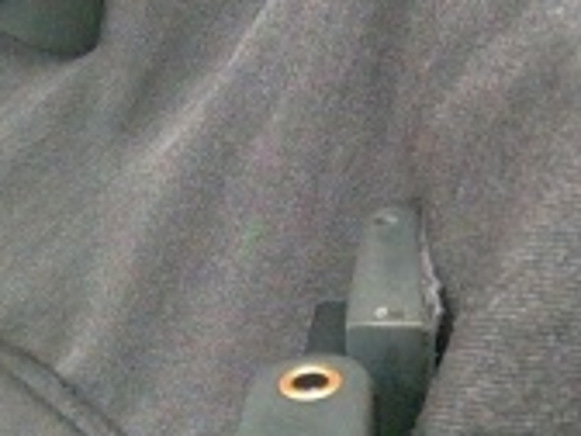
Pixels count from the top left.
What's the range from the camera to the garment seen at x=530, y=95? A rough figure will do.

0.07 m

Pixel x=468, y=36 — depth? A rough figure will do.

0.08 m

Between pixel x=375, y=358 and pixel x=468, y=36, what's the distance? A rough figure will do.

0.04 m

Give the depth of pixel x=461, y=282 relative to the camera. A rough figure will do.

0.08 m

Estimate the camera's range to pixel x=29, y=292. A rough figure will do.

0.16 m

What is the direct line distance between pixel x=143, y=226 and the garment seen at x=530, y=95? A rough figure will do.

0.09 m

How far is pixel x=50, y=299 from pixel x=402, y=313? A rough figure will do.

0.10 m

